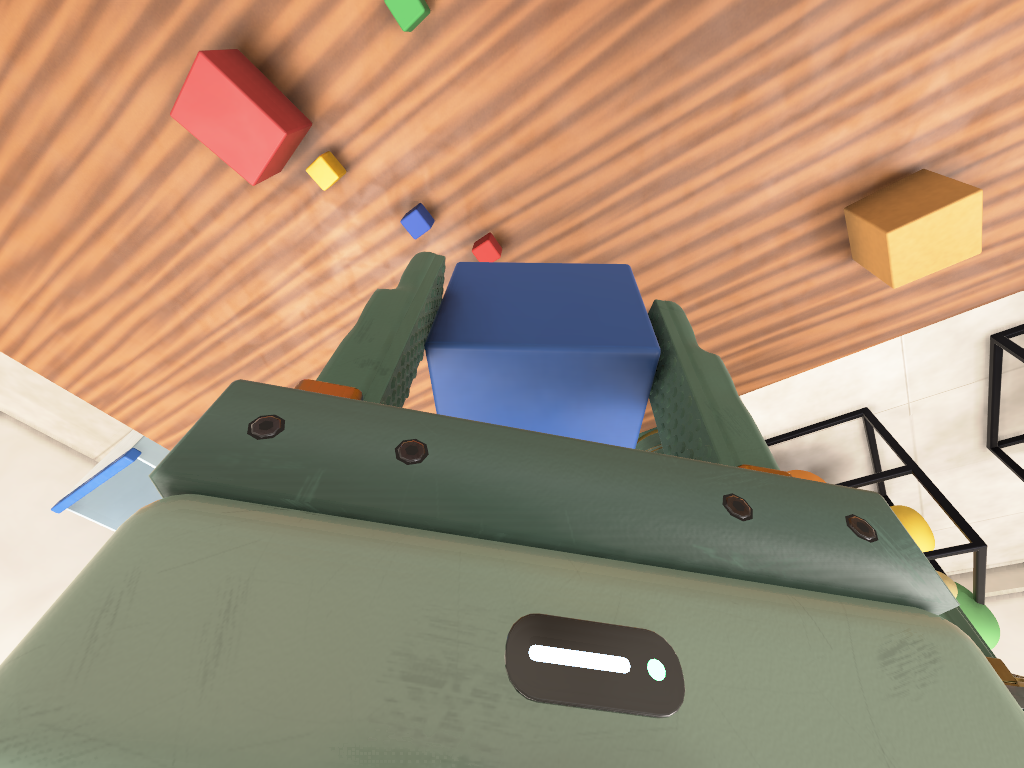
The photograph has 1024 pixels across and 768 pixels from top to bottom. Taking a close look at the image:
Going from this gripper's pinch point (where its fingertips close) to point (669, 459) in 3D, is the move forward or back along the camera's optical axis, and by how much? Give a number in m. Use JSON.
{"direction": "back", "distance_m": 0.080}

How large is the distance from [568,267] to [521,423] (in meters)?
0.065

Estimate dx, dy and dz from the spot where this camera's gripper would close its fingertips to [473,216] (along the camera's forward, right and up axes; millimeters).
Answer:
(261, -50, 136)

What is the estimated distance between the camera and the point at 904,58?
31.7 centimetres

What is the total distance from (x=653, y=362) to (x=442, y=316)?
0.067 metres

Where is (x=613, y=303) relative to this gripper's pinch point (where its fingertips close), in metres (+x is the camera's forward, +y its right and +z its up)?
(-0.009, 0.022, -0.002)

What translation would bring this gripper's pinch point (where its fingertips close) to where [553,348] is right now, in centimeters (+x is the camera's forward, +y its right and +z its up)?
(-2.8, 0.0, -1.9)

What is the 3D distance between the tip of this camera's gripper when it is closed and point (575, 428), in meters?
0.046

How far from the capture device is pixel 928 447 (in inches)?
65.29

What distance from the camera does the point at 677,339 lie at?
0.415ft

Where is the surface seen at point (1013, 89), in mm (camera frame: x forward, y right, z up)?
(325, 391, 230)

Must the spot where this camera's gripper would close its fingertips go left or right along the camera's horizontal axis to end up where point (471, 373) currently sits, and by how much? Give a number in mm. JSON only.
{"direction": "left", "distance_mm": 25}

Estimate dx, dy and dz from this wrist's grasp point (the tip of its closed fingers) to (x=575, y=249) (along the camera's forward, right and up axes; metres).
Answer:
(0.277, 0.053, 0.108)

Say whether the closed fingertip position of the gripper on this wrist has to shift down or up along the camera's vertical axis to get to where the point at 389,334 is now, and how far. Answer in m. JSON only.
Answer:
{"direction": "down", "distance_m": 0.017}

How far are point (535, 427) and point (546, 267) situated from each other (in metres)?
0.064

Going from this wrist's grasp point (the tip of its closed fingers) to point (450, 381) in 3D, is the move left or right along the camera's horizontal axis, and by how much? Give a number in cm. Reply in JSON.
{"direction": "left", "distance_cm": 3.1}

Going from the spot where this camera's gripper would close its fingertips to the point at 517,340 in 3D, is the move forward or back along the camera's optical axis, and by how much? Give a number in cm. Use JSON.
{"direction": "back", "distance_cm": 2.6}

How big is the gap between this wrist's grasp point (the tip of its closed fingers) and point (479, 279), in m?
0.027

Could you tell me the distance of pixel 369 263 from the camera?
0.449 m

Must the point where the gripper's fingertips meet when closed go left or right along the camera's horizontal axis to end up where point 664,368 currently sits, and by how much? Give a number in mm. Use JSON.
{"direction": "right", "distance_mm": 34}
